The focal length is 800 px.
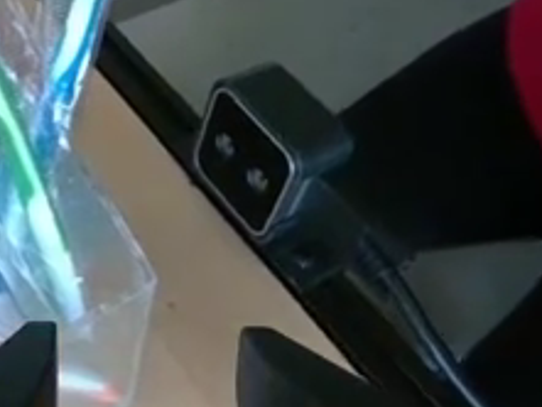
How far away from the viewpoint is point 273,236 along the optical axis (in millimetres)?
299

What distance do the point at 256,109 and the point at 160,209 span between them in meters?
0.059

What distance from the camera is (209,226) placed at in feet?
1.021

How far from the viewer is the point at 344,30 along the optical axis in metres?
1.734

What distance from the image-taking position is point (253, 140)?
0.283 m

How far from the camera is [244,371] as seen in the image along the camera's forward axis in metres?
0.105

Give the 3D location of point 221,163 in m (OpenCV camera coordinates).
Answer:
(-0.019, -0.015, 0.302)

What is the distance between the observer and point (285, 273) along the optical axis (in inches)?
11.87

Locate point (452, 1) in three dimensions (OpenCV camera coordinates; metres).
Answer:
(0.370, -0.432, 1.860)

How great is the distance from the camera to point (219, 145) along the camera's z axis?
299 millimetres

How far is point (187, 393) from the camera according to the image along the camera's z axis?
26.6 cm

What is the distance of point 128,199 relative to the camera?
31.3cm

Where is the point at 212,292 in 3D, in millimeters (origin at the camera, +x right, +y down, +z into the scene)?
(-22, 33, 293)
